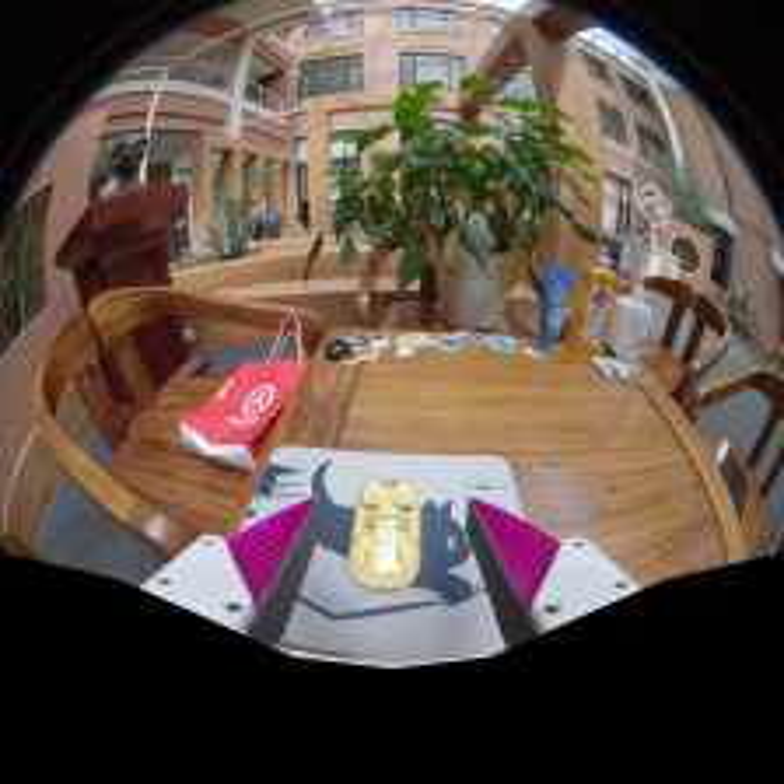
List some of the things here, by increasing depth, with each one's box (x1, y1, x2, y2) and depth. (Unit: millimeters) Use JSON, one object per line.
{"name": "gray cat mouse pad", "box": [245, 448, 522, 665], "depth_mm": 184}
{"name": "orange bottle", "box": [567, 248, 620, 357], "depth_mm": 449}
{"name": "blue tube", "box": [539, 266, 574, 354], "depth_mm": 460}
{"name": "white pump bottle", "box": [606, 284, 651, 360], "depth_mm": 463}
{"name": "small black object", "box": [326, 340, 350, 360], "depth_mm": 489}
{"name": "red tote bag", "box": [178, 312, 308, 472], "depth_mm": 532}
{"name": "small sticker", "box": [434, 336, 462, 354], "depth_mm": 542}
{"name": "small sticker", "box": [490, 336, 518, 354], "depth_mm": 545}
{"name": "green potted plant", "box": [326, 80, 598, 329], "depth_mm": 773}

